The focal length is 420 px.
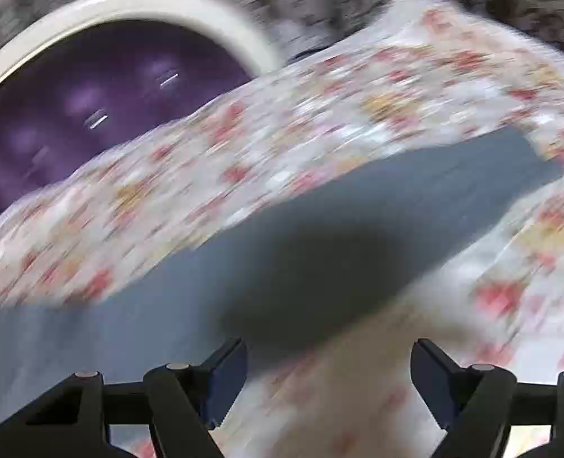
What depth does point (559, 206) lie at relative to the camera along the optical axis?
18.9cm

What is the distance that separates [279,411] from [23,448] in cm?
13.2

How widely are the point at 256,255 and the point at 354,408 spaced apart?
10.8 centimetres

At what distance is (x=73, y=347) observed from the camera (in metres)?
0.24

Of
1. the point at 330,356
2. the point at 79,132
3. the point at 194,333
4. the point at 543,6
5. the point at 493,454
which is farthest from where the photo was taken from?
the point at 79,132

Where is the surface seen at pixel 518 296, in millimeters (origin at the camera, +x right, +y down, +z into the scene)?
(106, 30, 166)

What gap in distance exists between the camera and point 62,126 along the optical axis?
44.5 cm

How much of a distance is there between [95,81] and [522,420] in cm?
49.3

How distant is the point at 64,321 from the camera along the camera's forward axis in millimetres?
269

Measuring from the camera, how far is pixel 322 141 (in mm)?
303

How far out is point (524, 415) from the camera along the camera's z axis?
0.07m

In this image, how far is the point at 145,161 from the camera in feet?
1.28

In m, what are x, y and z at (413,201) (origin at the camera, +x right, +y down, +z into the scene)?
(0.073, -0.016, 0.227)

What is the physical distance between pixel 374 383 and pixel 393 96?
0.23 meters

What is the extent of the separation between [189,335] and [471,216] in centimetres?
16.2

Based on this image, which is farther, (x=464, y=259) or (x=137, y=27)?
(x=137, y=27)

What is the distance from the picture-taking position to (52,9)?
0.41 metres

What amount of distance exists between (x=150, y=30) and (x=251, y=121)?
0.19 meters

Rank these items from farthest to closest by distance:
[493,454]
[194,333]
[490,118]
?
[490,118] > [194,333] > [493,454]

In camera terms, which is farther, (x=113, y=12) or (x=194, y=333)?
(x=113, y=12)

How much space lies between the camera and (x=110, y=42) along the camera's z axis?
1.369 feet

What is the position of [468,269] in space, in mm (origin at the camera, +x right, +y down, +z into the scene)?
(88, 19, 186)
